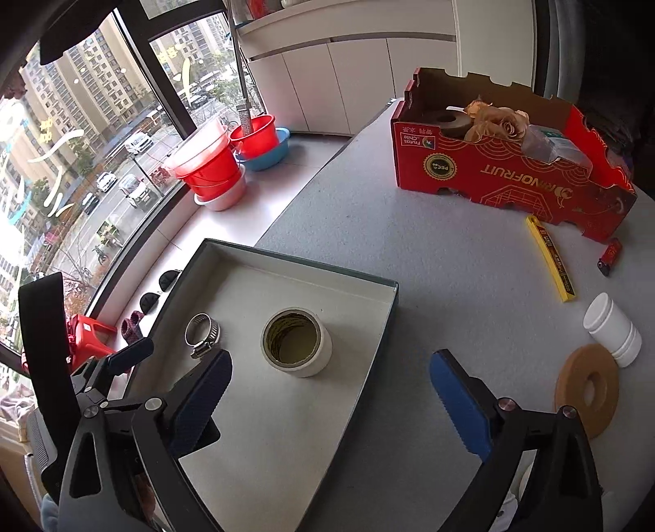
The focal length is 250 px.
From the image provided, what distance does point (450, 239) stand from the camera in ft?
0.72

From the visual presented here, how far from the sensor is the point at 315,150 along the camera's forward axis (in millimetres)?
1297

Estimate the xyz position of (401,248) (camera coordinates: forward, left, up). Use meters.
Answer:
(0.227, -0.066, 0.030)

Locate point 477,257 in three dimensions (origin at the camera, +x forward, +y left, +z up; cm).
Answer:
(20.3, -13.5, 2.1)

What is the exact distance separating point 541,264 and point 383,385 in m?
0.19

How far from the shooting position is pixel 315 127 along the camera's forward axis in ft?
4.16

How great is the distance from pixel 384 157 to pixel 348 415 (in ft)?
0.99

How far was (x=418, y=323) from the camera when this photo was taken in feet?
0.62

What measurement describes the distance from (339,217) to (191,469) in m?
0.29

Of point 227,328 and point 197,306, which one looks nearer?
point 227,328

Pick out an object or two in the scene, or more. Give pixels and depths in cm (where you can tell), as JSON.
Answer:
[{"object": "tan ring", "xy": [586, 389]}, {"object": "white tape roll", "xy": [297, 342], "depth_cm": 19.6}, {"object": "red cardboard box", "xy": [512, 172], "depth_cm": 17.7}, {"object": "red lighter", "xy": [610, 256]}, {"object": "metal hose clamp", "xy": [202, 334], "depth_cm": 21.7}, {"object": "yellow utility knife", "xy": [551, 262]}]

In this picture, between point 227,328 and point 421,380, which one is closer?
point 421,380

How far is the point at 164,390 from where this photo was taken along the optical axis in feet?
0.66

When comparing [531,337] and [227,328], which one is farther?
[227,328]

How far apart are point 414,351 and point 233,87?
1716 mm

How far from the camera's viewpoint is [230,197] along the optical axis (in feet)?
3.85

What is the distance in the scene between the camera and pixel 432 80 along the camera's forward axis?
28.8 centimetres

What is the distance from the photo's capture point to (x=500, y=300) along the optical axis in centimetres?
17.9
